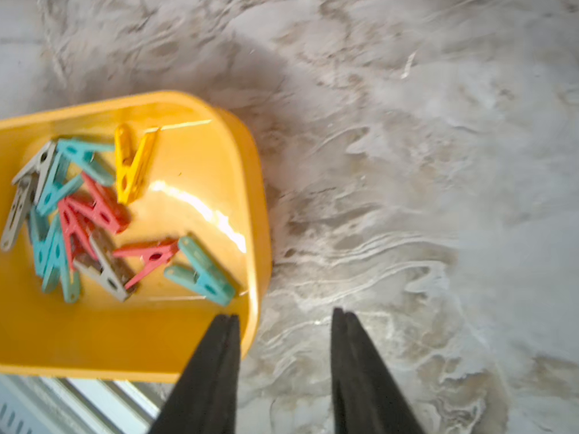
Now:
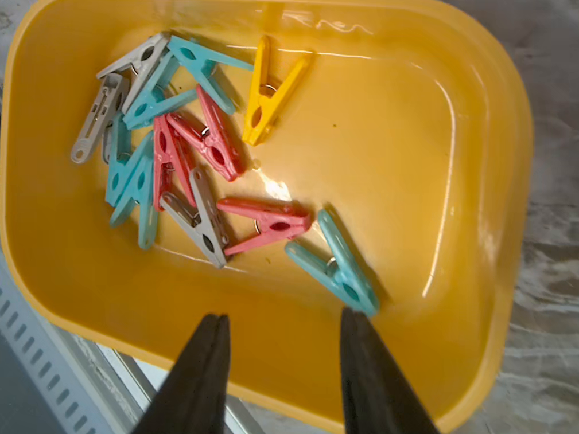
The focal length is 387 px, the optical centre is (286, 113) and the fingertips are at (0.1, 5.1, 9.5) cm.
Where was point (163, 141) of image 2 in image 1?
[67, 218]
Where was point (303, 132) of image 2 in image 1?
[161, 184]
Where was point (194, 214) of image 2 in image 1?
[99, 265]
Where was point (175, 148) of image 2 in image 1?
[76, 220]
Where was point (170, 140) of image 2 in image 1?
[71, 215]
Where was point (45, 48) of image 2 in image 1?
out of view
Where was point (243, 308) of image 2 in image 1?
[145, 323]
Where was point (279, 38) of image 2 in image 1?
[131, 123]
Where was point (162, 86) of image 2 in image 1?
[60, 177]
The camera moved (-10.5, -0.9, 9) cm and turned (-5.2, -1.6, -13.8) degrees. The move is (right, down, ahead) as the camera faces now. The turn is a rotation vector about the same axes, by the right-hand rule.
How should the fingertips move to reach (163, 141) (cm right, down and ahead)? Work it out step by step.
Same point in image 1: (67, 218)
Lens distortion: small
Without the rotation = (67, 218) rotated by (5.2, 1.6, 13.8) degrees = (70, 128)
Shift in x = 70 - 163 = -93 px
Pixels from centre = 70 - 286 = -216 px
Depth = (focal length * move right - pixels from centre * move ahead) / shift = (387 * (-10.5) - (-216) * 9) / (-93) = (-4063.5 - (-1944)) / (-93) = -2119.5 / (-93) = 22.8 cm
Right of the camera = (x - centre x) * depth / focal length = (163 - 286) * 22.8 / 387 = -7.2 cm
Down from the camera = (y - centre y) * depth / focal length = (141 - 113) * 22.8 / 387 = 1.6 cm
Offset = (right, down, depth) - fingertips = (-7.2, 1.6, 22.8) - (0.1, 5.1, 9.5) = (-7.3, -3.5, 13.3) cm
Between the fingers? no
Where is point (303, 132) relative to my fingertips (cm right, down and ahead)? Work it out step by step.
Same point in image 1: (161, 184)
Lens distortion: small
Without the rotation = (161, 184) rotated by (5.2, 1.6, 13.8) degrees = (165, 118)
Shift in x = 165 - 303 = -138 px
Pixels from centre = 165 - 286 = -121 px
Depth = (focal length * move right - pixels from centre * move ahead) / shift = (387 * (-10.5) - (-121) * 9) / (-138) = (-4063.5 - (-1089)) / (-138) = -2974.5 / (-138) = 21.6 cm
Right of the camera = (x - centre x) * depth / focal length = (303 - 286) * 21.6 / 387 = 0.9 cm
Down from the camera = (y - centre y) * depth / focal length = (132 - 113) * 21.6 / 387 = 1.1 cm
Offset = (right, down, depth) - fingertips = (0.9, 1.1, 21.6) - (0.1, 5.1, 9.5) = (0.8, -4.0, 12.1) cm
Between the fingers? no
